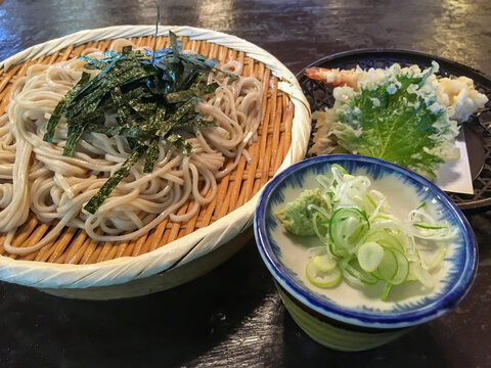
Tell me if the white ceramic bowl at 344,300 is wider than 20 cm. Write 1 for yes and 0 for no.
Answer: 0
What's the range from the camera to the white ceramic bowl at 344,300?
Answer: Approximately 236 mm.
